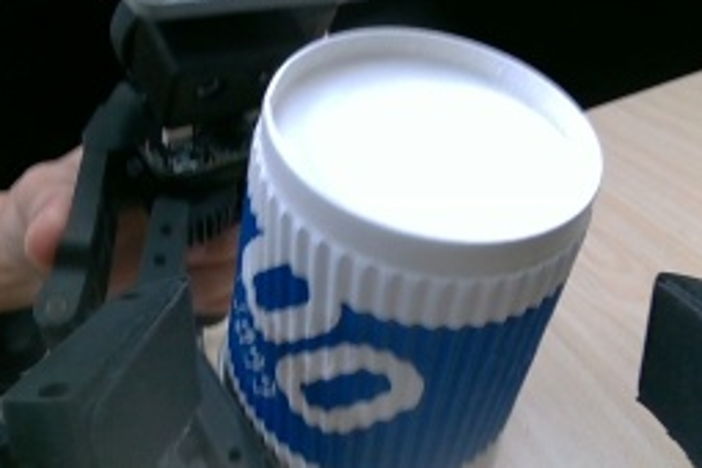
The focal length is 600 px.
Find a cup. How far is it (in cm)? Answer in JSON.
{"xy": [428, 166], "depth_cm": 10.1}
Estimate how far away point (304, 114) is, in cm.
10.3
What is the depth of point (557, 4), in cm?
124.7
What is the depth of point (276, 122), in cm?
10.1
